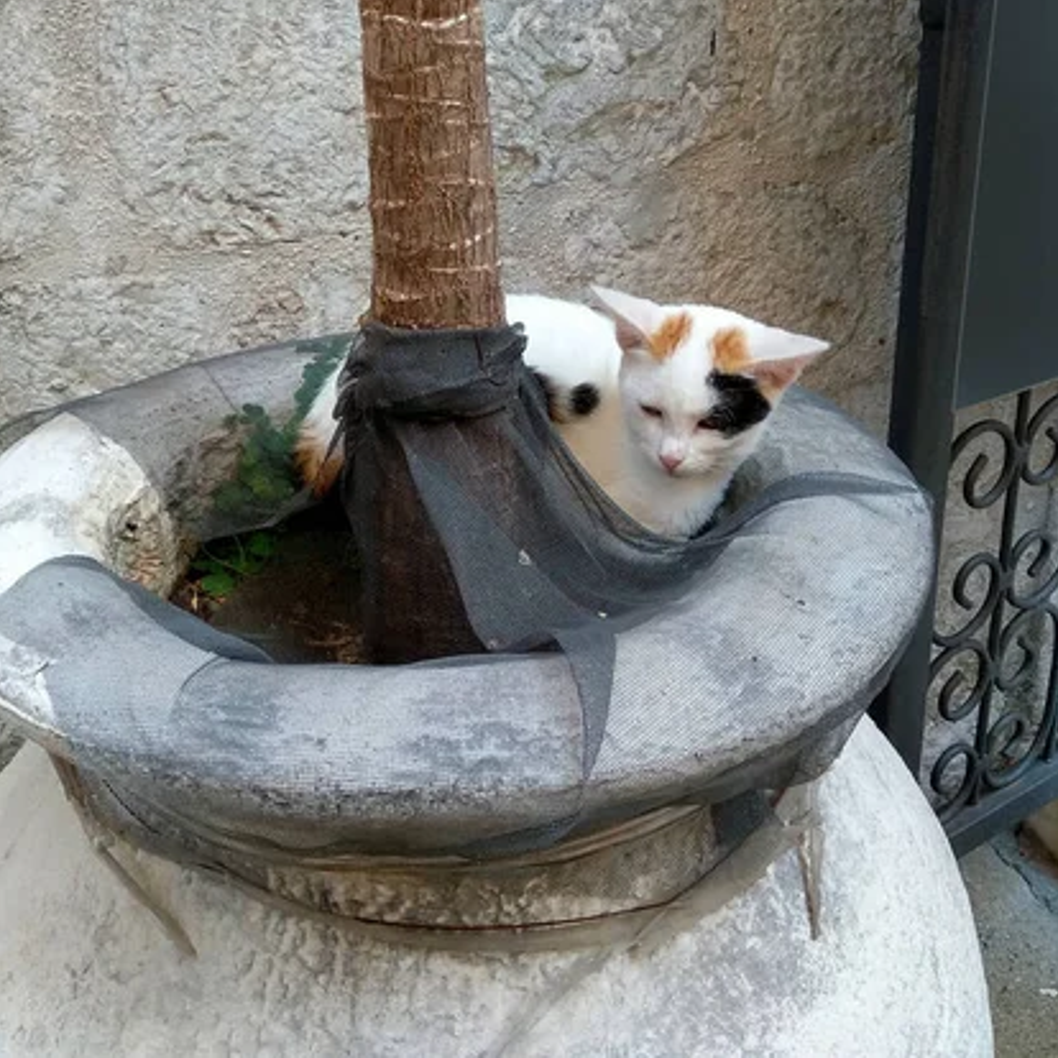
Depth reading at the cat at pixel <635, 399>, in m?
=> 1.26 meters
